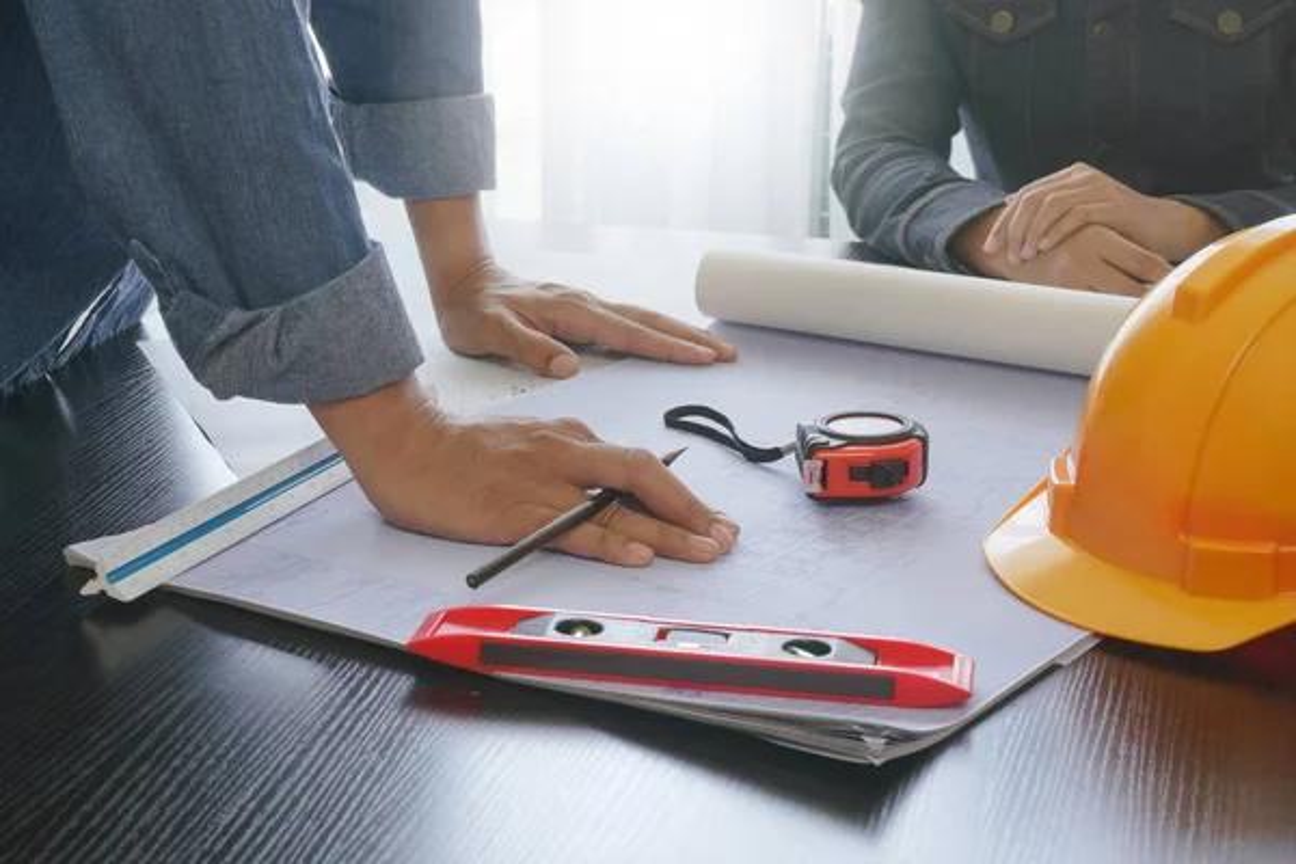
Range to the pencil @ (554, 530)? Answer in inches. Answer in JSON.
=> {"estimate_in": 40.1}
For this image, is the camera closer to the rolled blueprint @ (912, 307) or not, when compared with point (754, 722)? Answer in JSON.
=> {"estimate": false}
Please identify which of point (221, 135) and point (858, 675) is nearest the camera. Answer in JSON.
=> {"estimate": "point (858, 675)"}
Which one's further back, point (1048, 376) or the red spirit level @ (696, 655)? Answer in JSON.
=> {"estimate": "point (1048, 376)"}
